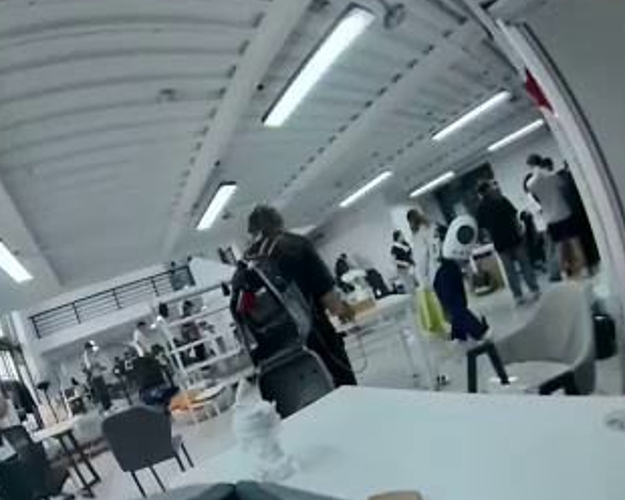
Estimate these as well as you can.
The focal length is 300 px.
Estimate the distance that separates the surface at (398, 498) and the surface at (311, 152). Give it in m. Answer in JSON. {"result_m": 4.564}
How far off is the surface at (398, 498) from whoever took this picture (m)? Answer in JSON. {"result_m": 0.326}
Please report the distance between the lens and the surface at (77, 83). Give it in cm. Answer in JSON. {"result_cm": 162.4}
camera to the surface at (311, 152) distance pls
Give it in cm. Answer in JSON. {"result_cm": 454.6}
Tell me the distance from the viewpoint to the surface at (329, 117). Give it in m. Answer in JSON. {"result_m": 3.865}
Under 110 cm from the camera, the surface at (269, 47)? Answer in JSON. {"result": false}
